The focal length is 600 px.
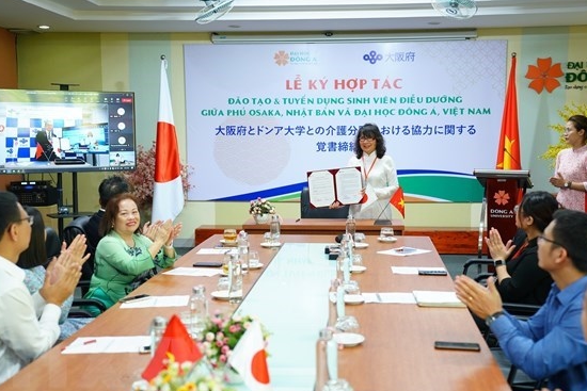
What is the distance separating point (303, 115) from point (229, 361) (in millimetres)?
5973

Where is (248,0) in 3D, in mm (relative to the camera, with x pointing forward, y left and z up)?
(6421, 484, 2084)

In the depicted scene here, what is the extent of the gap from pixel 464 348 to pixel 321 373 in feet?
2.32

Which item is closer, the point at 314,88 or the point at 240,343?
the point at 240,343

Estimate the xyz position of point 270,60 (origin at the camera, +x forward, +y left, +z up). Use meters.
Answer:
(7.27, 0.28, 1.64)

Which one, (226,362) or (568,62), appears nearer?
(226,362)

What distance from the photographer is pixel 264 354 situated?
155 cm

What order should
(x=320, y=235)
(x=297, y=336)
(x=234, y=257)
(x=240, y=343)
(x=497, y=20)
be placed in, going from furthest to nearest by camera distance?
(x=497, y=20) → (x=320, y=235) → (x=234, y=257) → (x=297, y=336) → (x=240, y=343)

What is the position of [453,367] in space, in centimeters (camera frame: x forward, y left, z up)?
(193, -51, -55)

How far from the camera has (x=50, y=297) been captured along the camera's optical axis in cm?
235

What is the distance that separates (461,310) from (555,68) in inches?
213

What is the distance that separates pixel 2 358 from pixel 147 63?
5788 millimetres

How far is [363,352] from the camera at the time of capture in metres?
2.05

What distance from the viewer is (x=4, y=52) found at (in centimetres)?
712

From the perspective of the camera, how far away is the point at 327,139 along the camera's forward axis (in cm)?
736

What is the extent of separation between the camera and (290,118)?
24.1 ft

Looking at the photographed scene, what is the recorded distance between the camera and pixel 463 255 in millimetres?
6976

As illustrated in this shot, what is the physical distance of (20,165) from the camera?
244 inches

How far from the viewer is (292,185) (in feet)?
24.3

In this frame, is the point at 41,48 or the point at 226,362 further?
the point at 41,48

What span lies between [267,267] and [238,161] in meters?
4.10

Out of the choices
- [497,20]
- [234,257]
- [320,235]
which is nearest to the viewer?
[234,257]

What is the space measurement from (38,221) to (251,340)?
167 centimetres
